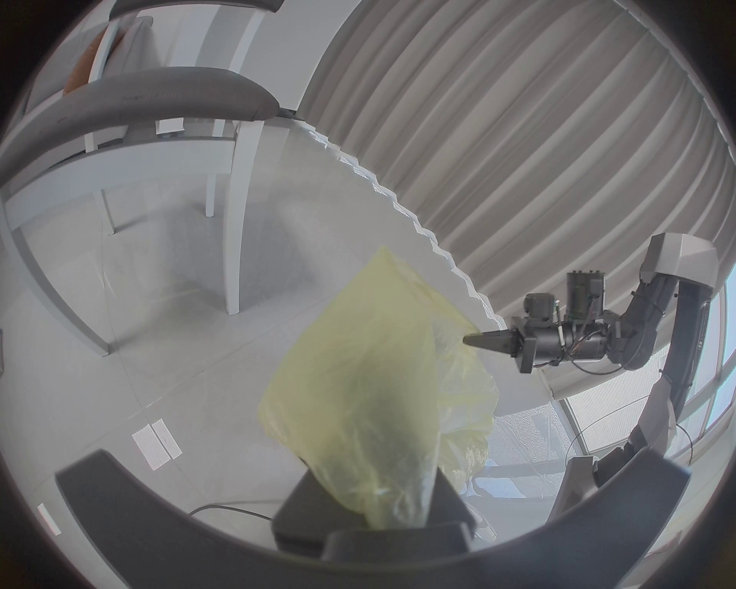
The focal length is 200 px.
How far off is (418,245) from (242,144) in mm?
1090

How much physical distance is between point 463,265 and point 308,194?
103.2 centimetres

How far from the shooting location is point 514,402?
2.759 feet

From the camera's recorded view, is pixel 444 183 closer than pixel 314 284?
No

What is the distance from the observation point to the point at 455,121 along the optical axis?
2.951 ft

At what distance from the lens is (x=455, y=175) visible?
1067 mm

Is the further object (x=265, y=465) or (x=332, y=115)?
(x=332, y=115)

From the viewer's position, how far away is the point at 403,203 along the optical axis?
130.6 cm

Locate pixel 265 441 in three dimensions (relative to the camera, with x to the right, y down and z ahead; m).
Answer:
(-0.214, 0.303, 0.325)

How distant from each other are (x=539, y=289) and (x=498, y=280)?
27.4 centimetres

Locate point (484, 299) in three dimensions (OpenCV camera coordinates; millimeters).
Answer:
(802, 21, 1245)

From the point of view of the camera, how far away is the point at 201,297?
405mm

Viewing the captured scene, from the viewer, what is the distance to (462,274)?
1285 millimetres

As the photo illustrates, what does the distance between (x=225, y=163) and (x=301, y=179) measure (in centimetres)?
90.0

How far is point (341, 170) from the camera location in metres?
1.242

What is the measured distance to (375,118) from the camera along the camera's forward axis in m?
1.156

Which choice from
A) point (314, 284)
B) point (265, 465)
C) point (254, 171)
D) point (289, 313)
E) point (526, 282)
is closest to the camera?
point (265, 465)

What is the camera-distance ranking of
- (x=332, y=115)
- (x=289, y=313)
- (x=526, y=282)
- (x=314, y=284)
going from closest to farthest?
(x=289, y=313) → (x=314, y=284) → (x=526, y=282) → (x=332, y=115)

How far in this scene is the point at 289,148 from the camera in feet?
3.505

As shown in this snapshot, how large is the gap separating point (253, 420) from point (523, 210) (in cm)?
144.8

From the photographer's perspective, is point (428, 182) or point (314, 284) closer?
point (314, 284)

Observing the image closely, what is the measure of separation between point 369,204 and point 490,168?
0.774m

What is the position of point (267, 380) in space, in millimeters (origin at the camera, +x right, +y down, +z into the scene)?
(-229, 191, 401)
